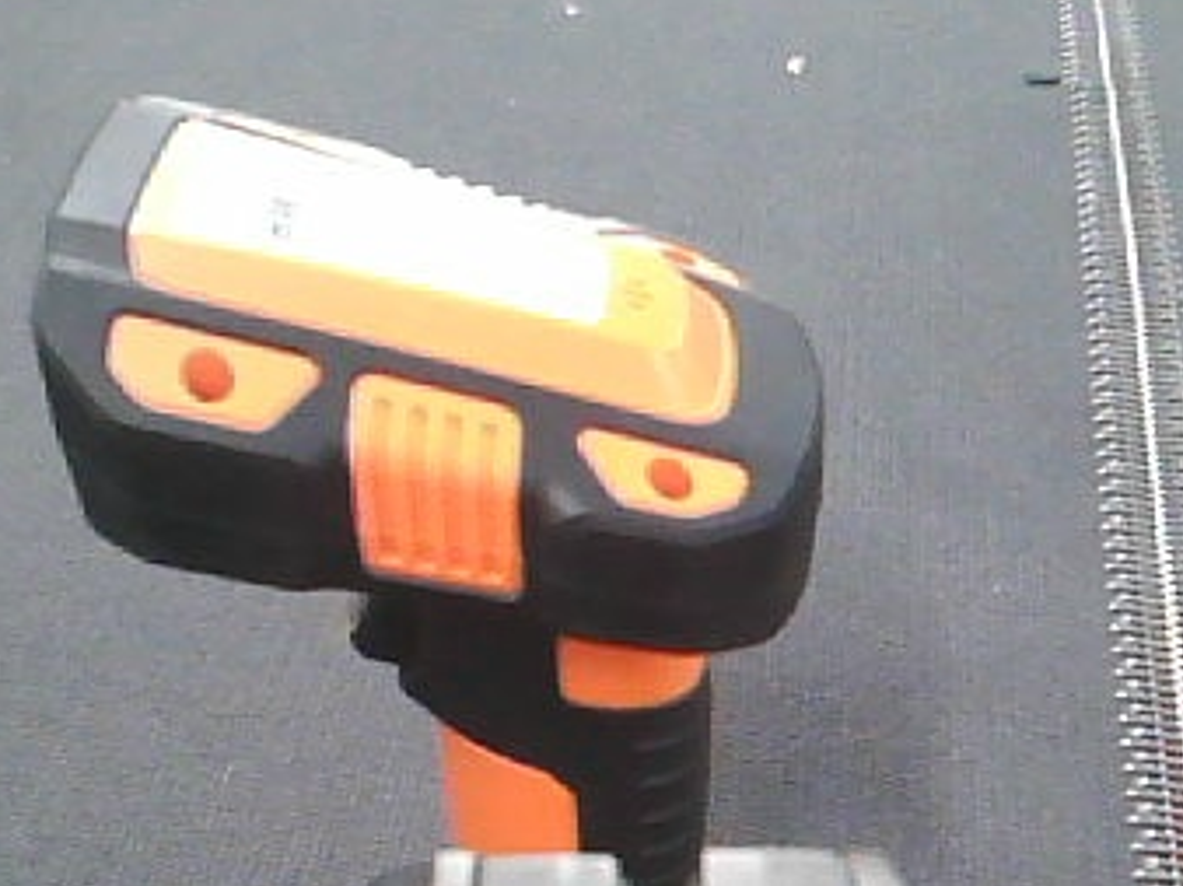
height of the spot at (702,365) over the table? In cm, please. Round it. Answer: Approx. 16 cm
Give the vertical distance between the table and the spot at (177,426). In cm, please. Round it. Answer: Approx. 17 cm
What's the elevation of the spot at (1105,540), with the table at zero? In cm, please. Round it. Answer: Approx. 0 cm
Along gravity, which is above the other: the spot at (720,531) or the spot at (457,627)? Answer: The spot at (720,531)
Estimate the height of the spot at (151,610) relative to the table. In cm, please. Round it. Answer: Approx. 0 cm
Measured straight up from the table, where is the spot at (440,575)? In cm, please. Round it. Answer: Approx. 14 cm
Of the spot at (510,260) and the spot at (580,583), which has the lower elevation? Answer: The spot at (580,583)
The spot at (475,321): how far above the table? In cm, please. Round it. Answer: Approx. 17 cm
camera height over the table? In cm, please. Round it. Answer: Approx. 30 cm
